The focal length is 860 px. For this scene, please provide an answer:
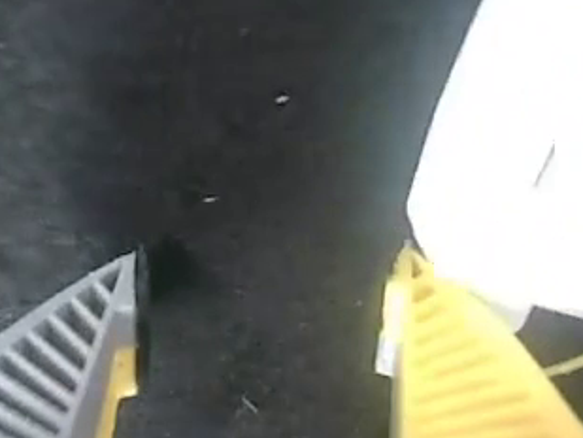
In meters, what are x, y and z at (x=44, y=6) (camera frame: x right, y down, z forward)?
(-0.032, -0.028, 0.109)

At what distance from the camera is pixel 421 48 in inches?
4.52

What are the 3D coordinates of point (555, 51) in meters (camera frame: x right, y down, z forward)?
(0.029, -0.019, 0.098)

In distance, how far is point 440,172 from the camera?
10.6 centimetres

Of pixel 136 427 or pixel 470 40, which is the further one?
pixel 136 427

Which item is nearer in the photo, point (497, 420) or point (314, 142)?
point (497, 420)

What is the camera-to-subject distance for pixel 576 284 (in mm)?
109

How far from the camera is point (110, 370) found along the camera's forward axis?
0.103 m

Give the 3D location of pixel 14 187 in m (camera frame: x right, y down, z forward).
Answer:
(-0.039, -0.004, 0.118)

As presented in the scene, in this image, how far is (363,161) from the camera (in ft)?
0.396

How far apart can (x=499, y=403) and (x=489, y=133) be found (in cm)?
3.0

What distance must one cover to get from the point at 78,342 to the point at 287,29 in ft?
0.158

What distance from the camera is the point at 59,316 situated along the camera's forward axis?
0.347 ft

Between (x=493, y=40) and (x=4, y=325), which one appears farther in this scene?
(x=4, y=325)

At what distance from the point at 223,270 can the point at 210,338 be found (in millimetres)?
11

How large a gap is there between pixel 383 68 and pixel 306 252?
1.13 inches

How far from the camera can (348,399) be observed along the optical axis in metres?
0.136

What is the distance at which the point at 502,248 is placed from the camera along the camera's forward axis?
108 millimetres

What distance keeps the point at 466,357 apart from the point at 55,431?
0.047 m

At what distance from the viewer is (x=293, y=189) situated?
0.399ft

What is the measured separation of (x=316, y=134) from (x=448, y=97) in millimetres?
20
